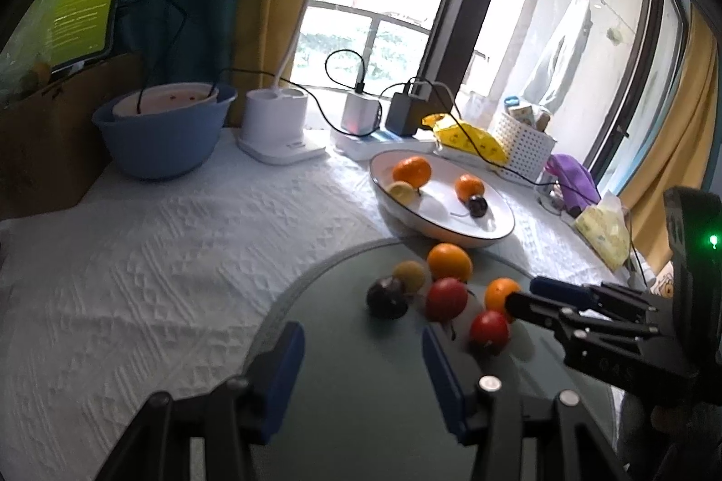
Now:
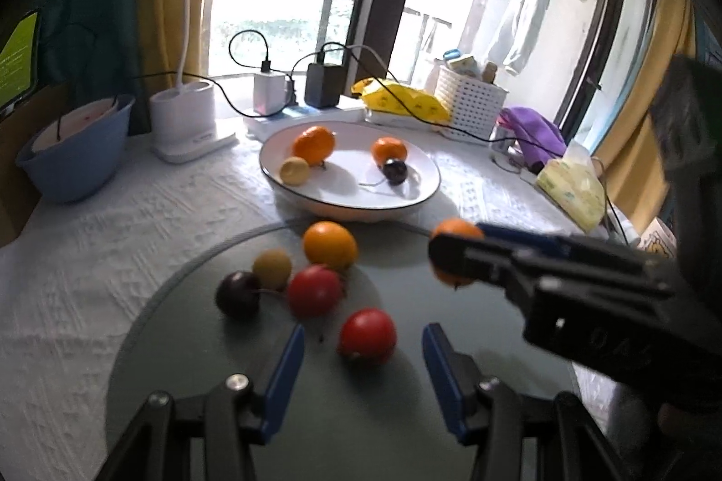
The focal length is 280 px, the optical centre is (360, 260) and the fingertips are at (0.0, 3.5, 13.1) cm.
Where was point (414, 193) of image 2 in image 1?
[493, 227]
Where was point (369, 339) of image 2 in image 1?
[494, 334]
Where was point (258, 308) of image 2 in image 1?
[407, 308]
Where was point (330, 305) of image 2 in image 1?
[462, 310]
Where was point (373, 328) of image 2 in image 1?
[497, 326]
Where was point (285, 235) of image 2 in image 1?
[402, 250]
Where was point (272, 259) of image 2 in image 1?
[411, 269]
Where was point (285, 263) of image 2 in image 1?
[421, 273]
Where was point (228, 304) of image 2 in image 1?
[380, 304]
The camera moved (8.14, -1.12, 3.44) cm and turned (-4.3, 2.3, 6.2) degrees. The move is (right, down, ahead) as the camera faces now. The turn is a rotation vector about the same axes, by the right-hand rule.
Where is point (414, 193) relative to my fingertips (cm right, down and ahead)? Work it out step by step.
In image 1: (493, 227)
Lens distortion: too large to triangulate
Estimated depth ≈ 26.6 cm
Right of the camera ≈ 5.3 cm
Down from the camera ≈ -6.6 cm
From the fingertips = (right, down, depth) - fingertips = (5.3, -6.6, 26.6) - (0.0, 3.5, 13.1) = (5.3, -10.1, 13.5) cm
Between the fingers? no
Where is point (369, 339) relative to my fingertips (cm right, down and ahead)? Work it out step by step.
In image 1: (494, 334)
Lens distortion: too large to triangulate
Estimated depth ≈ 13.4 cm
Right of the camera = (x - centre x) × depth / focal length = (369 - 360) × 13.4 / 280 = 0.4 cm
Down from the camera = (y - centre y) × depth / focal length = (339 - 260) × 13.4 / 280 = 3.8 cm
From the fingertips = (right, down, depth) - fingertips = (0.4, 3.8, 13.4) - (0.0, 3.5, 13.1) = (0.4, 0.3, 0.3) cm
Between the fingers? yes
